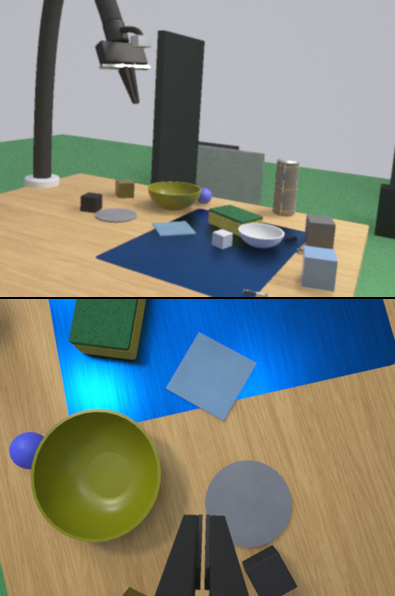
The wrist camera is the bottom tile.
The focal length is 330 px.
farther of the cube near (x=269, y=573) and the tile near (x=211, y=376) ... the tile
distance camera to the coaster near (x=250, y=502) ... 35.3 centimetres
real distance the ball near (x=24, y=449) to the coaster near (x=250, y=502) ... 23.7 centimetres
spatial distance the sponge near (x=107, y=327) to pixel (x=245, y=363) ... 15.2 centimetres
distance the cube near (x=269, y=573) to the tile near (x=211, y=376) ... 21.0 centimetres
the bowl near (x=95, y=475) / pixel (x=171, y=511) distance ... 9.1 centimetres
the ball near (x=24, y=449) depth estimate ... 33.6 centimetres
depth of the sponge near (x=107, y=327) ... 34.9 centimetres
